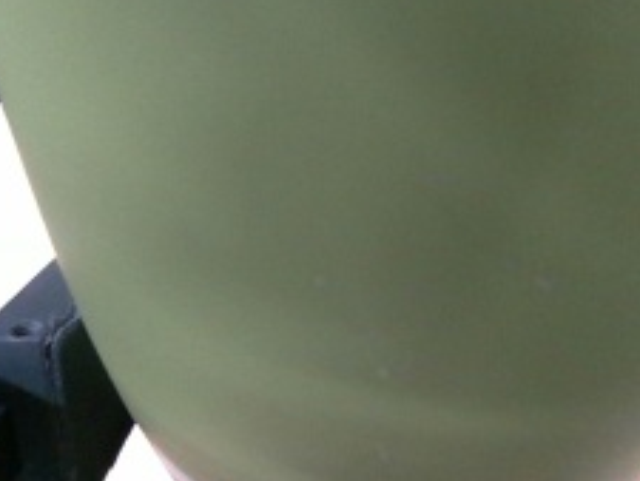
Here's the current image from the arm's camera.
How much farther the spot at pixel (9, 217) is than the spot at pixel (211, 473) from the camera: 22.2 centimeters.
Comparing the spot at pixel (359, 197) and the spot at pixel (4, 334), the more distant object is the spot at pixel (4, 334).
The 3D distance between the spot at pixel (359, 197) and the spot at pixel (237, 462) comes to 3.5 centimeters.
The spot at pixel (237, 462) sits 6.3 centimeters from the camera.
The Euclidean distance from the spot at pixel (211, 473) to the spot at pixel (9, 217) measures 26.1 centimeters.
The distance of the spot at pixel (38, 425) from the spot at pixel (4, 334) is about 1.2 centimeters.
The spot at pixel (69, 334) has a depth from the camera of 7.4 centimeters.
Relative to the camera, the spot at pixel (38, 425) sits at a depth of 7.4 centimeters.
